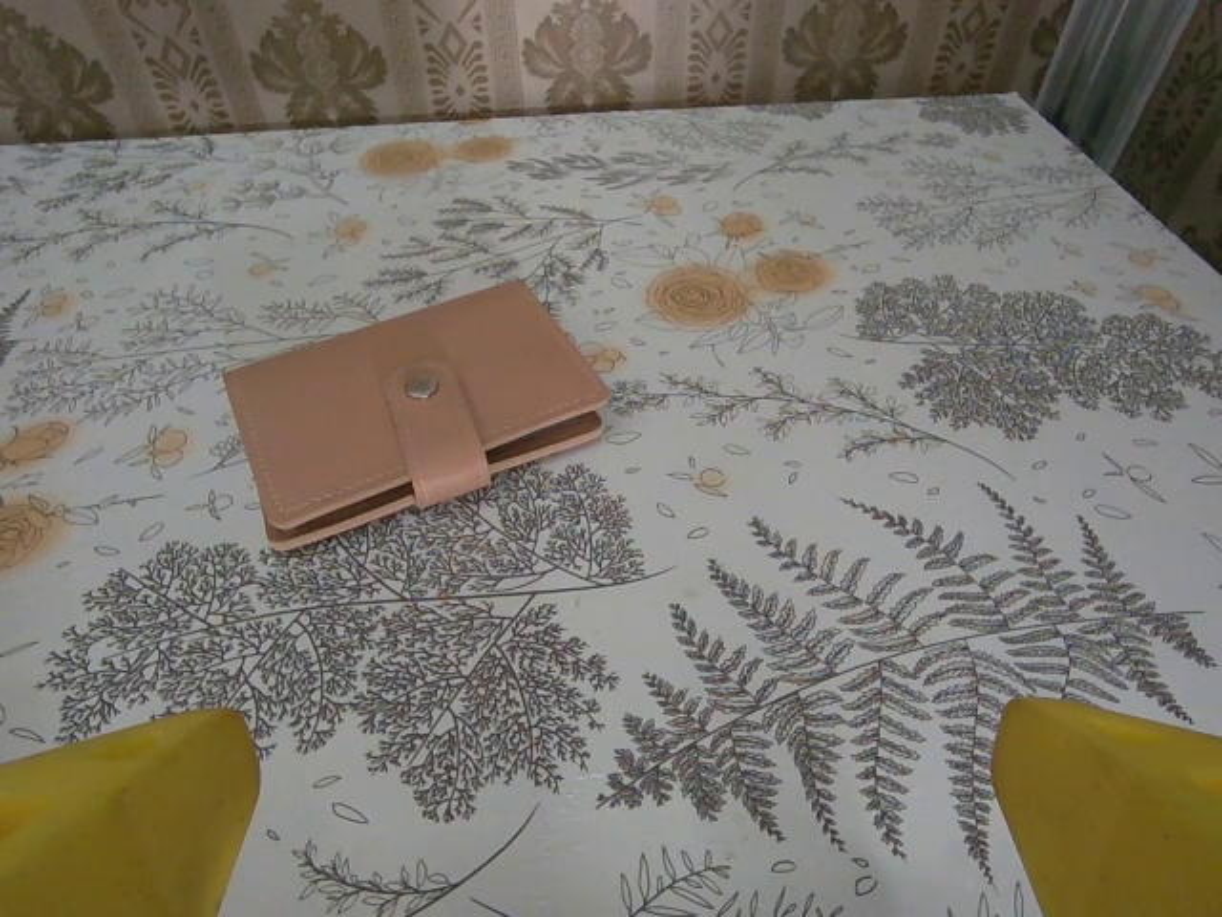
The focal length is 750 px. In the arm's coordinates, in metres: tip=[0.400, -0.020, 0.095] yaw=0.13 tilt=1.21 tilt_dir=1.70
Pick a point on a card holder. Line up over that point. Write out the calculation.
Card holder: at (411, 430)
Where the gripper would land: (629, 907)
Gap right in the image ~ -0.060 m
Gap up in the image ~ 0.116 m
Image right, in the arm's axes = (cos(yaw), sin(yaw)) = (cos(0.13), sin(0.13)) = (0.992, 0.130)
Image up, in the arm's axes = (-sin(yaw), cos(yaw)) = (-0.130, 0.992)
Move = gap right * image right + gap up * image up = -0.060 * (0.992, 0.130) + 0.116 * (-0.130, 0.992) = (-0.075, 0.107) m
New position = tip + move = (0.400, -0.020) + (-0.075, 0.107) = (0.325, 0.087) m
Length of the move = sqrt((-0.075)**2 + 0.107**2) = 0.131 m
Lined up to begin with (within 0.02 m)? 0.131 >= 0.02, so no
